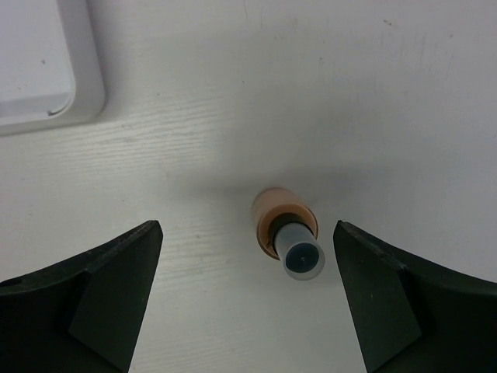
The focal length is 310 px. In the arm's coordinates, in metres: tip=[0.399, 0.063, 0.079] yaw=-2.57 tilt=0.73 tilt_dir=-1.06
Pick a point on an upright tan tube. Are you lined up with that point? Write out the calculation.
Upright tan tube: pixel (273, 201)
Where the gripper would land if it went straight down: (242, 200)
Gap right in the picture ≈ 0.018 m
Gap up in the picture ≈ 0.005 m
Picture right, in the arm's axes = (cos(yaw), sin(yaw)) = (cos(-2.57), sin(-2.57)) = (-0.841, -0.541)
Picture up, in the arm's axes = (-sin(yaw), cos(yaw)) = (0.541, -0.841)
Move = gap right × picture right + gap up × picture up = 0.018 × (-0.841, -0.541) + 0.005 × (0.541, -0.841) = (-0.012, -0.014) m
Target = tip + move = (0.399, 0.063) + (-0.012, -0.014) = (0.387, 0.049) m
Distance to move = √((-0.012)² + (-0.014)²) = 0.018 m
Lined up (within 0.02 m)? 0.018 < 0.02, so yes
